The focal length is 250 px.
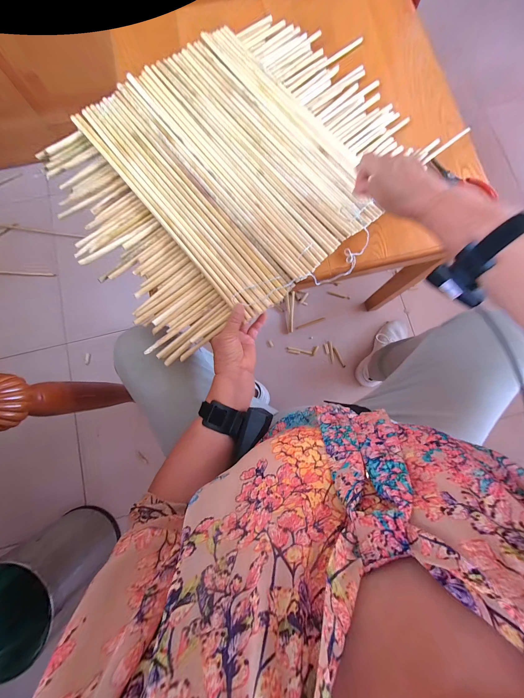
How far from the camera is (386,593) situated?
0.481 feet

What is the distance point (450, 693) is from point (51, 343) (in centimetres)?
108.7

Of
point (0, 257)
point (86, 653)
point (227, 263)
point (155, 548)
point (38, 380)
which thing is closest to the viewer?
point (86, 653)

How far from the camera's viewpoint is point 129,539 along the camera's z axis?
219 millimetres

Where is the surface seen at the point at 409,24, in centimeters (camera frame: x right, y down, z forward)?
(30.7, -67.4, 51.4)

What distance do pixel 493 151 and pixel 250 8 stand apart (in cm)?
111.5

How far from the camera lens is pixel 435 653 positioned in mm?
123

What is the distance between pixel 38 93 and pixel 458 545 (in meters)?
1.414

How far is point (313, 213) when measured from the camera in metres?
0.423

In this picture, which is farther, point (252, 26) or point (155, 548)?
point (252, 26)

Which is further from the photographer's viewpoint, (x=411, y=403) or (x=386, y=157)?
(x=411, y=403)

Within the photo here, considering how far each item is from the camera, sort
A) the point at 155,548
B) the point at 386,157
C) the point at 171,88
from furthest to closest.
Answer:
the point at 171,88 → the point at 386,157 → the point at 155,548

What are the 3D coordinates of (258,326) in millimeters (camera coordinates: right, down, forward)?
(-6, -40, 438)

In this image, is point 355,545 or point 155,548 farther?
point 155,548

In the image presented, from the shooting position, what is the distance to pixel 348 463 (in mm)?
220

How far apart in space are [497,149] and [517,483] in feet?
4.837

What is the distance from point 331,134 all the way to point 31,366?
3.364 feet

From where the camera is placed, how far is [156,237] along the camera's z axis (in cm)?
42.7

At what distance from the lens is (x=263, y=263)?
409mm

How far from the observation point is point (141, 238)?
428 millimetres

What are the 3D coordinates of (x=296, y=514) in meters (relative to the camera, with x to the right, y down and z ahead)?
(0.026, 0.123, 0.183)

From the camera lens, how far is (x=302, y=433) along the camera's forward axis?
0.855ft

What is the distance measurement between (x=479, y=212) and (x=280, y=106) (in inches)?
16.07
